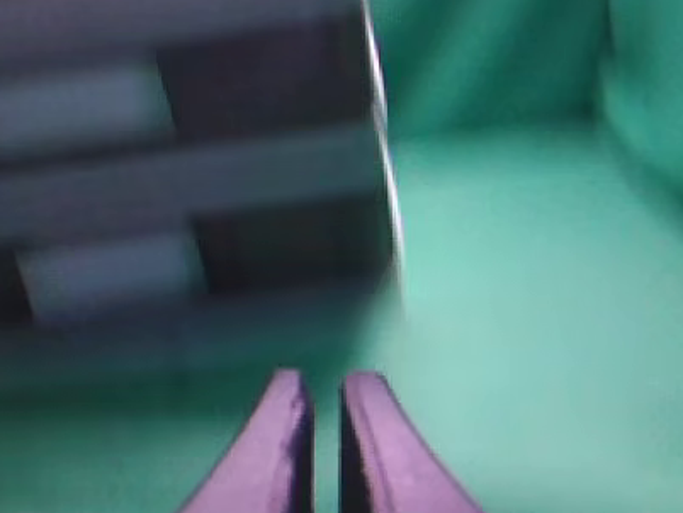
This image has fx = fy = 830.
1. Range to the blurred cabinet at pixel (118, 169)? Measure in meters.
about 0.402m
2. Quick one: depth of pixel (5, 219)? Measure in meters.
about 0.418m
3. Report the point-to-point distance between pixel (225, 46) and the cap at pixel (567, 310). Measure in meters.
I don't see the cap anywhere in the frame.
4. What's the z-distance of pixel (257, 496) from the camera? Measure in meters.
about 0.084m
